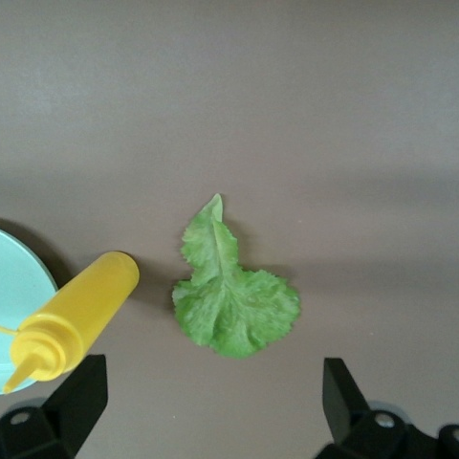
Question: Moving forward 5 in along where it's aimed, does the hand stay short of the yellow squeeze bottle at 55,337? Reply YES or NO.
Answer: NO

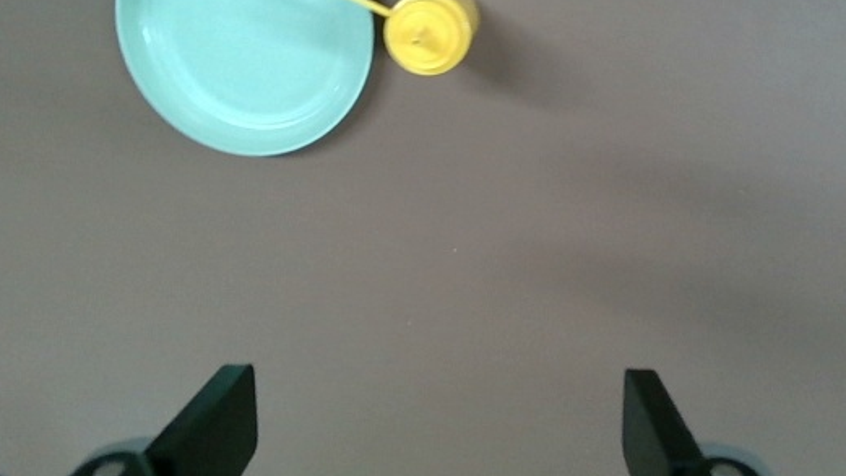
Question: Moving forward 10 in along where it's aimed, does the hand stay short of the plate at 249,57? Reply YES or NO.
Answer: YES

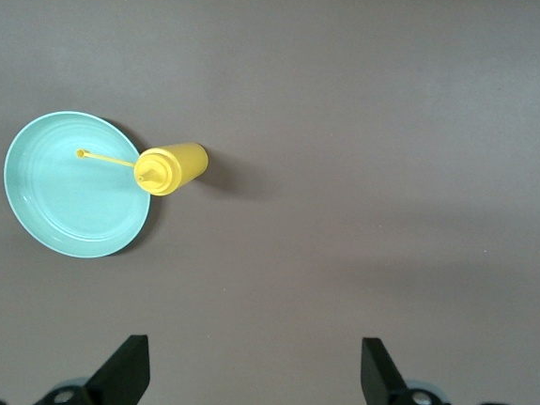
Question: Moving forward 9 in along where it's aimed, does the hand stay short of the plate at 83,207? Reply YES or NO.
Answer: YES

